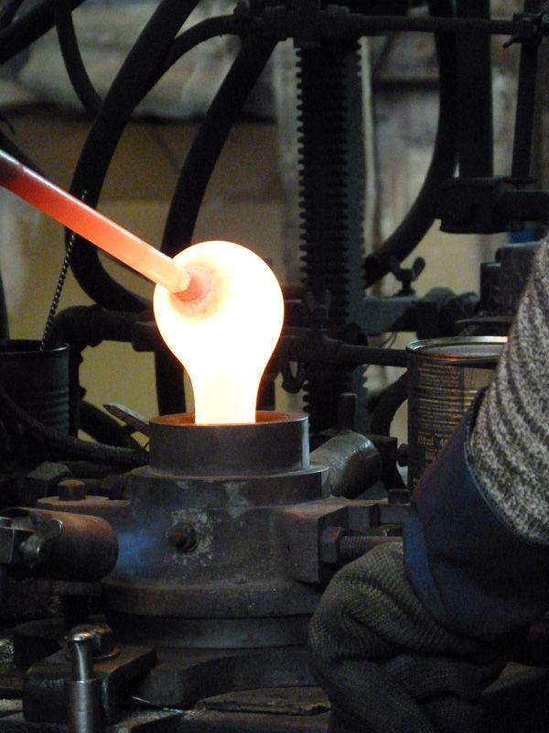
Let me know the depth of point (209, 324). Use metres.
1.74
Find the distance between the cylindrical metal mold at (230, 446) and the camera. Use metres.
1.71
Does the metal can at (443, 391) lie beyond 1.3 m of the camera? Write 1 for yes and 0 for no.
1
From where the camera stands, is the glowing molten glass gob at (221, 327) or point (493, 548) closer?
point (493, 548)
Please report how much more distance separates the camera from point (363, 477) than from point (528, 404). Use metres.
0.55
